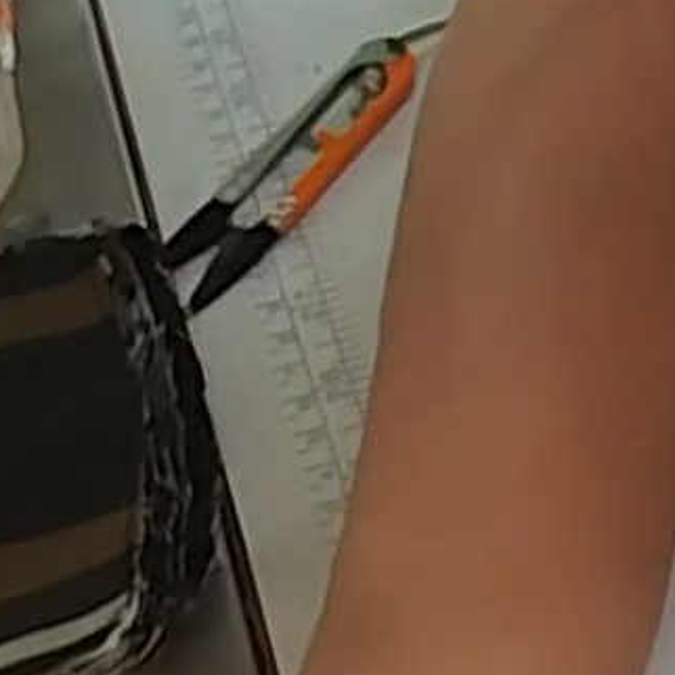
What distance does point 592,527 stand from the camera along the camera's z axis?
0.879ft

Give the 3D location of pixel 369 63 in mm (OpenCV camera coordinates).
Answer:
(9, -74, 402)

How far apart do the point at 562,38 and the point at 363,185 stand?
0.259 feet

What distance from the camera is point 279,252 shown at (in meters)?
0.377

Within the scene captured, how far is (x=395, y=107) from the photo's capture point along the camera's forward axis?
1.312 feet

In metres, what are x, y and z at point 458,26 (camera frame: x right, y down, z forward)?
(0.028, -0.073, 0.347)

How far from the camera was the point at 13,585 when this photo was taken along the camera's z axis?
316 mm

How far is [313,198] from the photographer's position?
1.270 feet

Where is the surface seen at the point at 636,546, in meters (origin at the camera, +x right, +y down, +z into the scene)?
(0.057, 0.040, 0.275)

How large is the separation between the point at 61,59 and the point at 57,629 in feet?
0.609

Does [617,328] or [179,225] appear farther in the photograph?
[179,225]

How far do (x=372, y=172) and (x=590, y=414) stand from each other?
136mm

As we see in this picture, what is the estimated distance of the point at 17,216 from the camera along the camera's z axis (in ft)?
1.273

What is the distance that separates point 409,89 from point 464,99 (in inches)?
3.02

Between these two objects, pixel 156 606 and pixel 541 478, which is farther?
pixel 156 606

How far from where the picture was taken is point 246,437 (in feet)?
1.141

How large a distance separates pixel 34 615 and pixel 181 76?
6.68 inches

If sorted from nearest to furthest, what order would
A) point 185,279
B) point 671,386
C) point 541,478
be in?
point 541,478, point 671,386, point 185,279

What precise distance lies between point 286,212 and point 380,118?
3.9 cm

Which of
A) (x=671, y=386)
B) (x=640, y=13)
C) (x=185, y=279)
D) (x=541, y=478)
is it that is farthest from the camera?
(x=185, y=279)

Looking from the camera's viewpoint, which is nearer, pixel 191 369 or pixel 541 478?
pixel 541 478

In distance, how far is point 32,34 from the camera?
42.9cm

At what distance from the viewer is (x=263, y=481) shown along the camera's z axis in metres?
0.339
